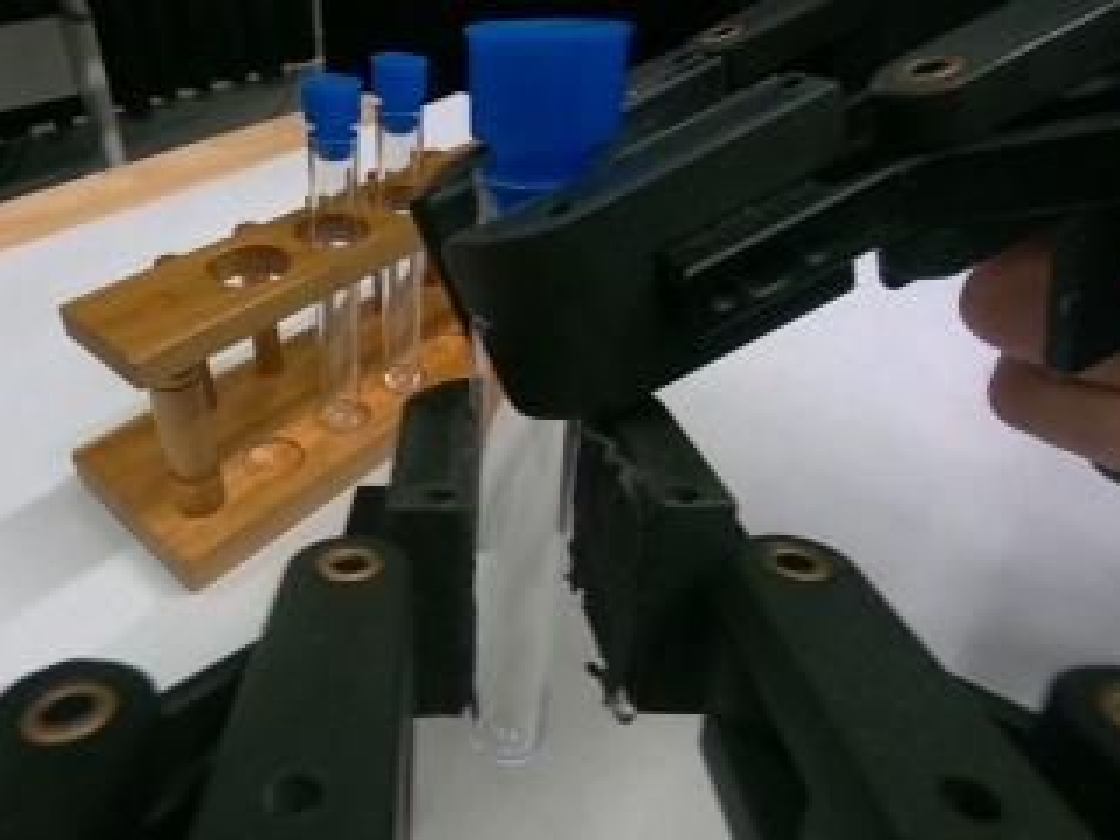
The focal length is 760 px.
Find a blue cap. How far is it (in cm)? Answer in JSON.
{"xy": [544, 61], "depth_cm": 6.5}
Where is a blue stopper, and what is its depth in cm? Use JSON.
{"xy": [400, 71], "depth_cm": 21.8}
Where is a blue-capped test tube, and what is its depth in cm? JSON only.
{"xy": [327, 92], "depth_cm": 20.1}
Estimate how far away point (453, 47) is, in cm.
120.0
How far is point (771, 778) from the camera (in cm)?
6.8
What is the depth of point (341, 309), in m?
0.236
